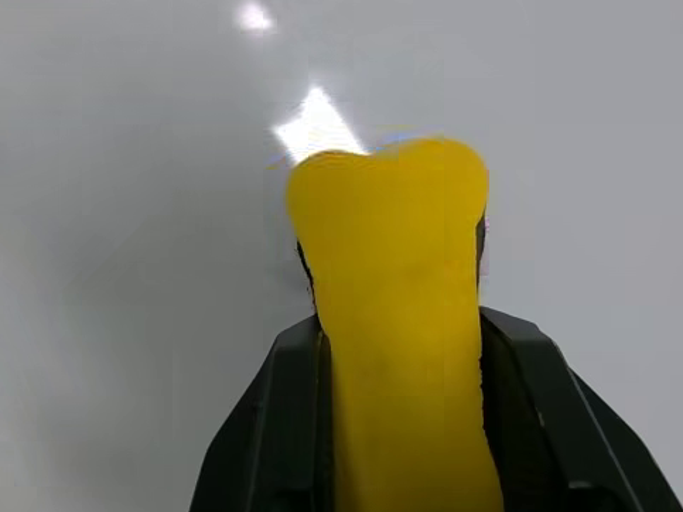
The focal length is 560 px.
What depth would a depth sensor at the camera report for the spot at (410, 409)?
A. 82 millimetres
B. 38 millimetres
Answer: A. 82 millimetres
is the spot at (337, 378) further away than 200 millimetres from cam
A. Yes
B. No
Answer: B. No
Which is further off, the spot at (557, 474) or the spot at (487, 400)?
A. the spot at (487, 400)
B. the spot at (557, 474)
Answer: A. the spot at (487, 400)
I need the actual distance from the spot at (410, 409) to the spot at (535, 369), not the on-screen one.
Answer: 19 millimetres
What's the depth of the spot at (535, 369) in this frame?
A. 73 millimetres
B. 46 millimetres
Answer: A. 73 millimetres
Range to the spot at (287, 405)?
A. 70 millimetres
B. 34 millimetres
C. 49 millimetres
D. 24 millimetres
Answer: A. 70 millimetres
